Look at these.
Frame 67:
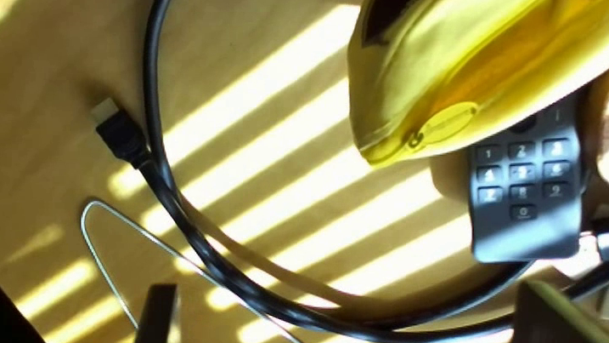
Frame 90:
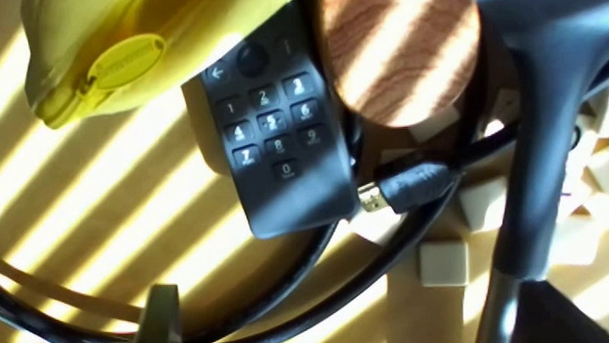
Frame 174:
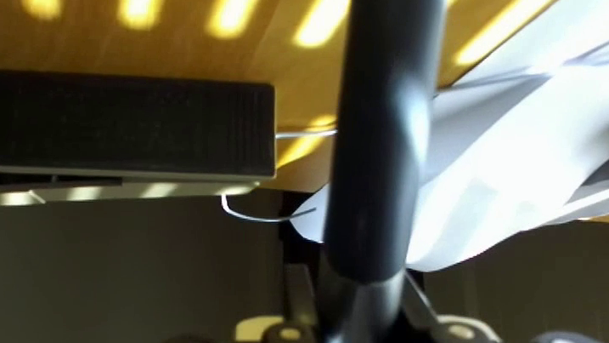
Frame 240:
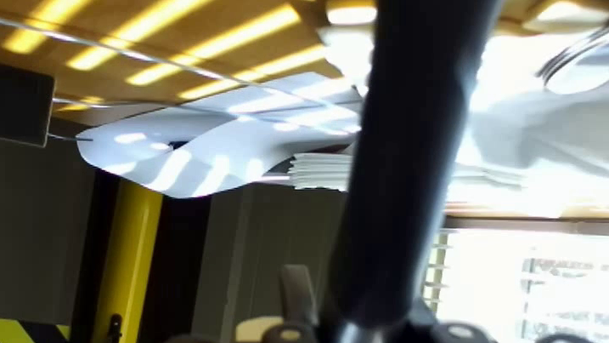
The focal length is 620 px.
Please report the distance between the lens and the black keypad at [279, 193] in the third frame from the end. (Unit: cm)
23.3 centimetres

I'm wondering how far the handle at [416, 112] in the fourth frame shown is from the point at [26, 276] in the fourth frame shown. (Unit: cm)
183.6 centimetres

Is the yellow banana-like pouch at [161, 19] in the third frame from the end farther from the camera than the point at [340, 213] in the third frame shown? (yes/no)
yes

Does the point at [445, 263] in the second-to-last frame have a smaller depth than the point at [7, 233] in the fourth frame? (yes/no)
yes

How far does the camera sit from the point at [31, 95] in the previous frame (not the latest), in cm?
22.9 centimetres

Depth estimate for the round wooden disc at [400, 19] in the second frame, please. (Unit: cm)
21.0 centimetres

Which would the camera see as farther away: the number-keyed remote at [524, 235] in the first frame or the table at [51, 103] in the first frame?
the table

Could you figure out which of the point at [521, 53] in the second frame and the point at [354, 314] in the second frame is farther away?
the point at [354, 314] in the second frame

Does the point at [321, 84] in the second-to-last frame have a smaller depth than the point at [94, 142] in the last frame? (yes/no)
yes

